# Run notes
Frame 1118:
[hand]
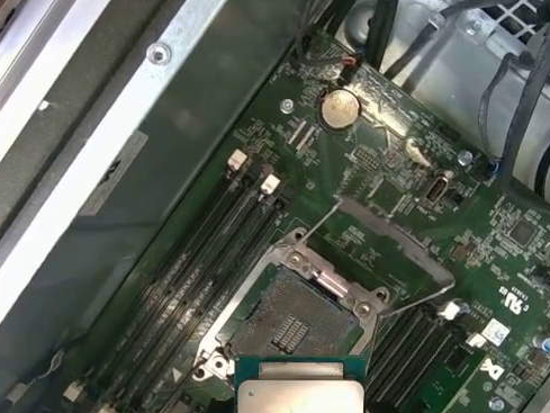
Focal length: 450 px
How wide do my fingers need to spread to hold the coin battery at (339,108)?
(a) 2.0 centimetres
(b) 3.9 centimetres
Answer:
a
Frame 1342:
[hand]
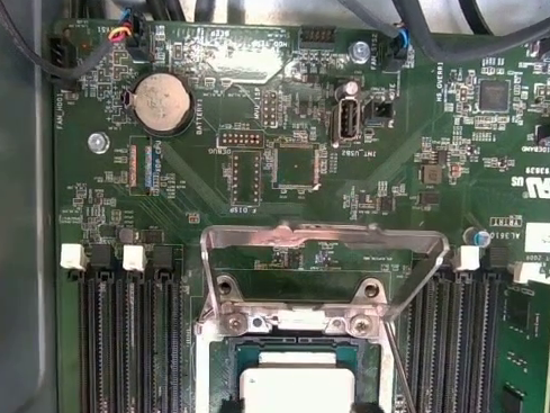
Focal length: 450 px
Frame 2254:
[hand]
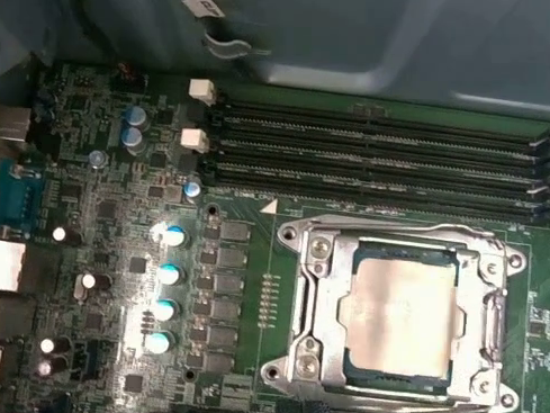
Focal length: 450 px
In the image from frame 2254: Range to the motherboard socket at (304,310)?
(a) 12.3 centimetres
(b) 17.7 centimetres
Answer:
b
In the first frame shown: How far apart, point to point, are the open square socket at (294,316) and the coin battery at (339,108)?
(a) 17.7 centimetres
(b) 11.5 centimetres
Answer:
b
